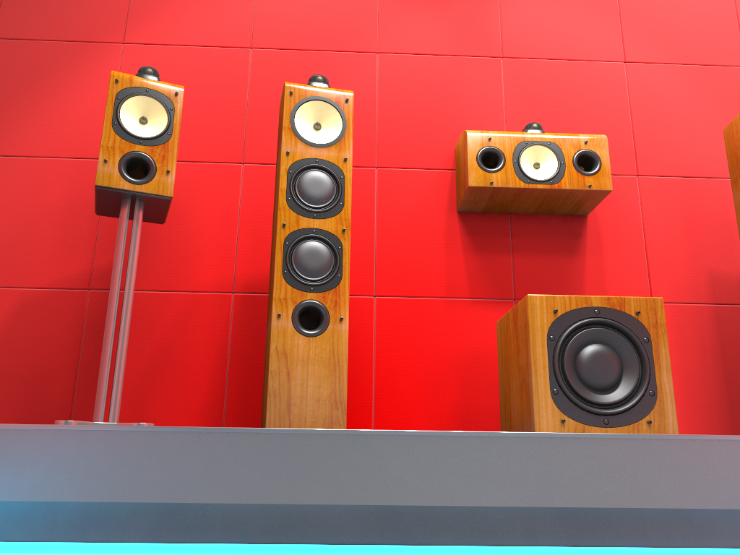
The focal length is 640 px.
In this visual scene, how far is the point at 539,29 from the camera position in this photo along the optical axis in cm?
261

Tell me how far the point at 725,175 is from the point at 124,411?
7.76ft

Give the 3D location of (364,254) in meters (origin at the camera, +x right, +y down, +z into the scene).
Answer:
(-0.02, -0.08, 2.32)

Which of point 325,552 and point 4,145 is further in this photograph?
point 4,145

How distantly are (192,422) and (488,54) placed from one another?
1.79 m

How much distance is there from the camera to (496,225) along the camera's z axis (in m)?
2.37

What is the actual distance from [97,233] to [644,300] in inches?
71.6

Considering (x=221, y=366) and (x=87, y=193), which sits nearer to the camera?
(x=221, y=366)

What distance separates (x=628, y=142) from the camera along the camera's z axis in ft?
8.16

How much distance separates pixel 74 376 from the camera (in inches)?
84.8

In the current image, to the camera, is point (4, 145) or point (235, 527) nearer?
point (235, 527)

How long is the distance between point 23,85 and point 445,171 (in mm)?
1641

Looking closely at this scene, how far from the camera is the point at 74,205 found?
2319mm

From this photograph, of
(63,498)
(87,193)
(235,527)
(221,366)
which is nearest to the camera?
(63,498)

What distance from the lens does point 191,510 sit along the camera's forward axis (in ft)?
4.93

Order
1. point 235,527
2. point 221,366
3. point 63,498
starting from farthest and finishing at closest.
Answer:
1. point 221,366
2. point 235,527
3. point 63,498

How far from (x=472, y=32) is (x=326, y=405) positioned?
1.72m

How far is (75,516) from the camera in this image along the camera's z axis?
1489mm

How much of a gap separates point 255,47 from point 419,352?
4.47ft

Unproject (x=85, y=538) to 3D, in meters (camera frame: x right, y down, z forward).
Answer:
(-0.66, 0.60, 1.48)

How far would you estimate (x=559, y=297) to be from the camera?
166cm

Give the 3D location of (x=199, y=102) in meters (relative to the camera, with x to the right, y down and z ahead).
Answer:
(-0.65, -0.67, 2.46)

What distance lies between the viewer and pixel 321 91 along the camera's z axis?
73.7 inches
